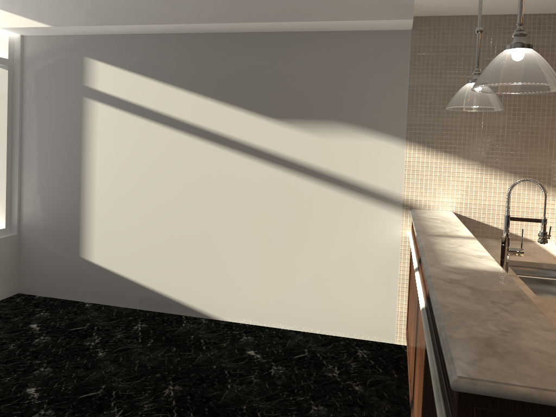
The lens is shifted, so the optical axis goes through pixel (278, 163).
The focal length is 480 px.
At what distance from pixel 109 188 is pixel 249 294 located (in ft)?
5.26

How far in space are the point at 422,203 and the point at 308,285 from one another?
115cm

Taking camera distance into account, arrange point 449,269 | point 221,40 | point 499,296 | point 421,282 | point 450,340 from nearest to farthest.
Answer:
point 450,340 → point 499,296 → point 449,269 → point 421,282 → point 221,40

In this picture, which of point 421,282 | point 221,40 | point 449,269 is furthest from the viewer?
point 221,40

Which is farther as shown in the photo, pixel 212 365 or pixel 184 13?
pixel 184 13

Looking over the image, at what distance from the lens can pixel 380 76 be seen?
3.79m

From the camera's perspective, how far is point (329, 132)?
3905 mm

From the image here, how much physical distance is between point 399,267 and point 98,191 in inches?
108

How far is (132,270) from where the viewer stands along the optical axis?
437 cm

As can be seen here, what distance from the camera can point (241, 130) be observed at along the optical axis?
4.08m

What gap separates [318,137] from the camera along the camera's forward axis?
3.93 meters

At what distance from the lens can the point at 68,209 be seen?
4514mm

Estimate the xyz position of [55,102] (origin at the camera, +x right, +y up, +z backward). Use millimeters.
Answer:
(-2092, 572, -4510)

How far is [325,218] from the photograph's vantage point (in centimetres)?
394

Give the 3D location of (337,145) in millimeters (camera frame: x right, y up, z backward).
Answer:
(483, 146, -3893)

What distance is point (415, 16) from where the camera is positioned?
3706 millimetres

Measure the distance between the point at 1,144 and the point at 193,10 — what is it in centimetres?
233

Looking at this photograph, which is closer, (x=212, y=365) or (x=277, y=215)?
(x=212, y=365)

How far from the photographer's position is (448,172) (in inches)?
145

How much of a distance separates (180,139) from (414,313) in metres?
2.40

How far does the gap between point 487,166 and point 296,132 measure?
1504mm

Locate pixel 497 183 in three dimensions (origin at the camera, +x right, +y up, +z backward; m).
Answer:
(1.66, -0.16, -3.61)

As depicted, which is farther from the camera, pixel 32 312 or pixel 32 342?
pixel 32 312
